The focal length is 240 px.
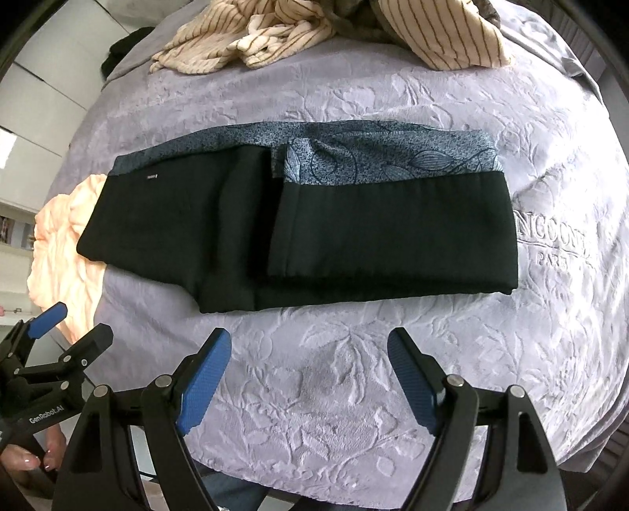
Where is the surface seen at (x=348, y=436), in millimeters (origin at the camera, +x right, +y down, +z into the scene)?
(39, 166, 194)

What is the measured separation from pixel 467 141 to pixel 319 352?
0.826 feet

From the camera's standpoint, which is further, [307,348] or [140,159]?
[140,159]

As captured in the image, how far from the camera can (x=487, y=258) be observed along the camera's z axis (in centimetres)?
14.9

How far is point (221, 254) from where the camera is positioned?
8.94 inches

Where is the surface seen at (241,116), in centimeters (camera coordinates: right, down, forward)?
(-9.1, -20.6, 27.1)

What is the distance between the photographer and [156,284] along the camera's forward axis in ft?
0.856

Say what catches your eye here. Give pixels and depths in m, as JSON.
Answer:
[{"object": "bedspread", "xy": [491, 354], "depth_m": 0.161}]

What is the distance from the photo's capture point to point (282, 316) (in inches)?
9.08

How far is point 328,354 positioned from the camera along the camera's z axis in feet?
0.688

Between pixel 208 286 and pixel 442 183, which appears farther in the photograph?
pixel 208 286

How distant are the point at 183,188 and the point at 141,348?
22.3 centimetres

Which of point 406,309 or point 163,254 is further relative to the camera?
point 163,254

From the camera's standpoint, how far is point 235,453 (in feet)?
0.691

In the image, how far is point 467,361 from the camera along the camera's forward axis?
16.8 centimetres

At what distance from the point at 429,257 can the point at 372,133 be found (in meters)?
0.137

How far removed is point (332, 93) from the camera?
24.6 cm

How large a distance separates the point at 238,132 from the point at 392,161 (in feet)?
0.570
